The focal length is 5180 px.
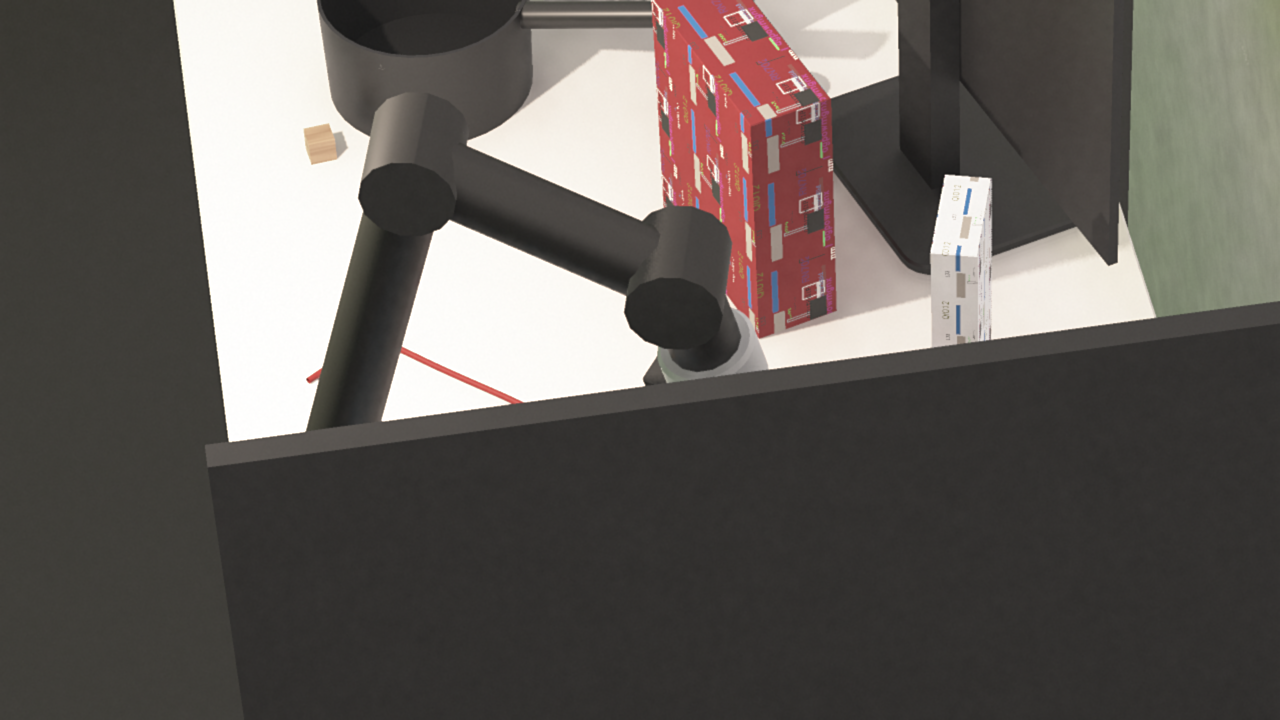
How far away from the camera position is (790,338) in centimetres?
394.6

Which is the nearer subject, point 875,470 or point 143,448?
point 875,470

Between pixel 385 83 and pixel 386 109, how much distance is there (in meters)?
0.694

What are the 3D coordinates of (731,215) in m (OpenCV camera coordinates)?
(0.069, -0.109, 3.908)

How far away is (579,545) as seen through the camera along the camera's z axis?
10.700 feet

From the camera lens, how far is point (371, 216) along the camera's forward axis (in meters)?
3.381

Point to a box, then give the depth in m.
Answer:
(749,154), 3.821 m

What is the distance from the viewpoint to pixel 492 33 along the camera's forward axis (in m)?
4.219

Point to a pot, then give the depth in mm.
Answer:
(449, 51), 4063 mm

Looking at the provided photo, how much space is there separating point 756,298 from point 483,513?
2.387 feet

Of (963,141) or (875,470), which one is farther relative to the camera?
(963,141)

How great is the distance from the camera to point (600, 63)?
4192 millimetres

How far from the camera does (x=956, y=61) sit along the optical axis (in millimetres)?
3969

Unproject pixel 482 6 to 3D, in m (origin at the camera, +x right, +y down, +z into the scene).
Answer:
(-0.128, -0.288, 4.222)

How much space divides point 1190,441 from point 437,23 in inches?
44.57

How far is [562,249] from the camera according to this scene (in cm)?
336.9

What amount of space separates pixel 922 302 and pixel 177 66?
1816 millimetres

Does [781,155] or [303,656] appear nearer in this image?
[303,656]

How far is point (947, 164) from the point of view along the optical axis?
158.91 inches
